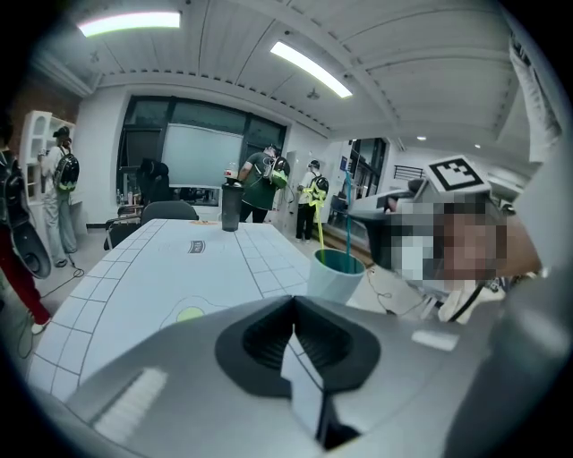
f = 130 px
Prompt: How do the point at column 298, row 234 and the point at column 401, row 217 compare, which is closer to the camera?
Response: The point at column 401, row 217.

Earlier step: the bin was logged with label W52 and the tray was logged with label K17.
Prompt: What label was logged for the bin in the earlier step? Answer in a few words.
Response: Label W52

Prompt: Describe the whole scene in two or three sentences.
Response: A wide-angle view from a gripper looks across a white table with a grid of lines along its edges, holding a dark tumbler and a light cup with colourful sticks in it. Several people wearing backpacks stand around a bright room with white walls, large windows and ceiling strip lights. At the right, a hand is partly hidden by pixelation near a device with a black-and-white square marker.

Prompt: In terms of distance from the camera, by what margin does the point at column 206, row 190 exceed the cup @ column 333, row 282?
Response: 2.4 metres.

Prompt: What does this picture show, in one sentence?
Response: It shows a gripper's view of a white table with a cup and a tumbler on it, in a bright room where several people with backpacks are standing.

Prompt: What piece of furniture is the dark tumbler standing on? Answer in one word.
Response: Table

